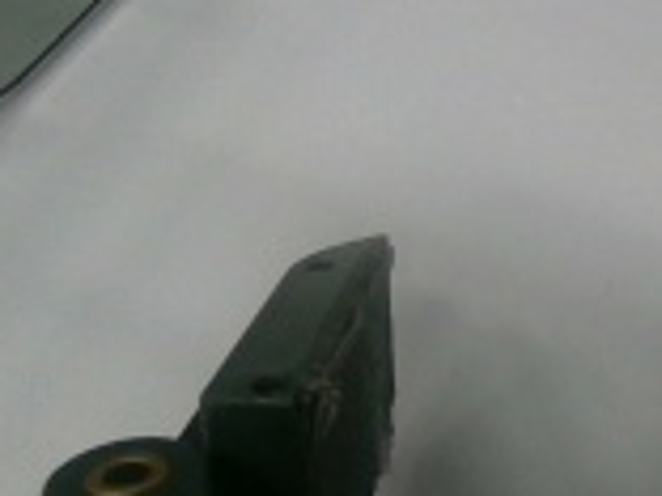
### Compute the depth of pixel (70, 434) in camera coordinates. [inches] Number only.
7.0

### Compute the depth of pixel (61, 298) in camera coordinates. [inches] Number only.
7.6

### Compute the depth of pixel (214, 163) in camera coordinates. [inches] Number only.
8.1

### Compute the depth of pixel (10, 493) in camera coordinates. [inches] Number only.
6.8

### Compute the depth of pixel (171, 69) in camera coordinates. [inches] Number only.
8.7

### Compute the depth of pixel (507, 69) in camera coordinates. [inches] Number only.
8.1

### How far off is pixel (502, 434) from whoever took this picture? [inches] Number only.
6.3

